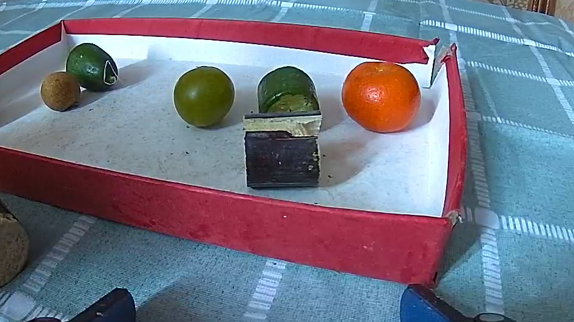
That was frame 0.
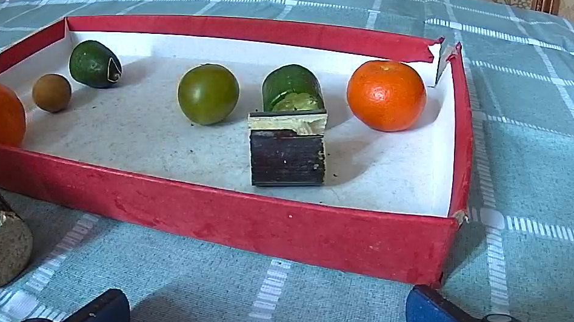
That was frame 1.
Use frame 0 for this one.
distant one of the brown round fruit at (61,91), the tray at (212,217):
The brown round fruit.
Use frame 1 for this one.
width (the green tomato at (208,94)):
3 cm.
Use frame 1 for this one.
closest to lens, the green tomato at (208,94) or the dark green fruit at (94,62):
The green tomato.
